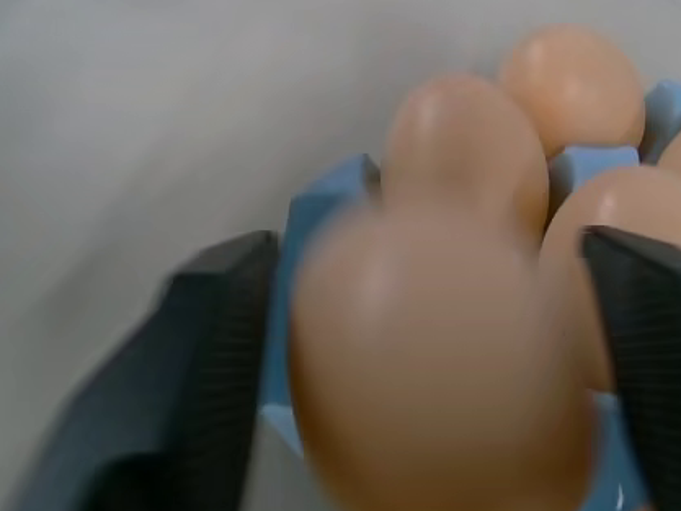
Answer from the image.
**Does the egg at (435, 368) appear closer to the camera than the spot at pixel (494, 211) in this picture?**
Yes.

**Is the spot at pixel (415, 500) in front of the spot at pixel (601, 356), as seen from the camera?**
Yes.

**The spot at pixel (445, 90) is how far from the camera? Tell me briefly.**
Estimated at 0.151m.

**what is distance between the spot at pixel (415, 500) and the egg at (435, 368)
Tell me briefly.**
roughly 0.015m

